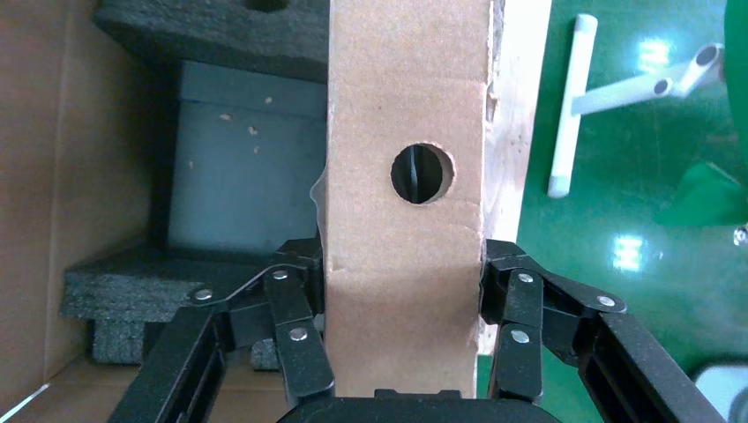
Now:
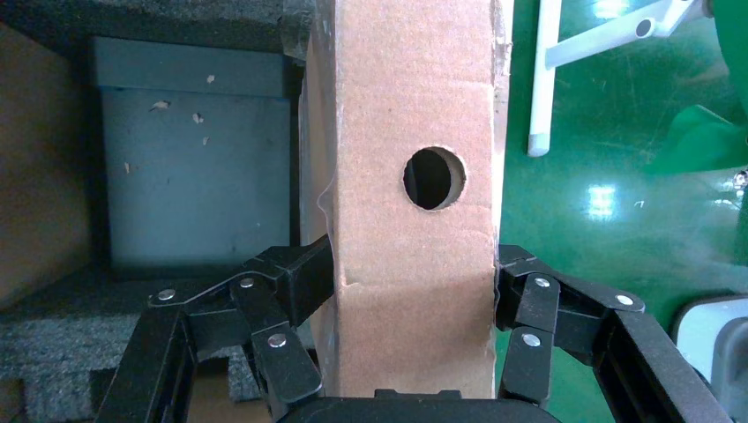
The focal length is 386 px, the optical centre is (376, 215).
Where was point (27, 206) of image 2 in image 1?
[114, 186]
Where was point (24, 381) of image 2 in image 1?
[95, 322]
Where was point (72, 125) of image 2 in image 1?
[153, 126]
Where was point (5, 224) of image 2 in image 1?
[98, 198]
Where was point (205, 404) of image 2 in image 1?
[228, 367]
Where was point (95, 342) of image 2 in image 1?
[153, 299]
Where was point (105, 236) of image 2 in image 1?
[164, 219]
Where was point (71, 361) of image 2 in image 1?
[132, 312]
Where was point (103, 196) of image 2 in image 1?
[168, 186]
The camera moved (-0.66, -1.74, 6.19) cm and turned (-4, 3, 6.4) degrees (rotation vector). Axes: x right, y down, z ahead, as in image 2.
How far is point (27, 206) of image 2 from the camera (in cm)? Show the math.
In image 1: (114, 186)
Lens distortion: small
Corrected for the turn = (114, 186) rotated by (4, -3, -6.4) degrees = (79, 189)
Parallax in x = 79 - 27 = 52 px
Pixels from centre = 79 - 376 = -297 px
Depth = (focal length × move right - pixels from centre × move ahead) / parallax = (386 × (-0.66) - (-297) × 6.19) / 52 = (-254.76 - (-1838.43)) / 52 = 1583.67 / 52 = 30.5 cm
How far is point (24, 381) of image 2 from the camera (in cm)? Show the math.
In image 1: (95, 322)
Lens distortion: small
Corrected for the turn = (95, 322) rotated by (4, -3, -6.4) degrees = (82, 329)
Parallax in x = 82 - 24 = 58 px
Pixels from centre = 82 - 376 = -294 px
Depth = (focal length × move right - pixels from centre × move ahead) / parallax = (386 × (-0.66) - (-294) × 6.19) / 58 = (-254.76 - (-1819.86)) / 58 = 1565.1 / 58 = 27.0 cm
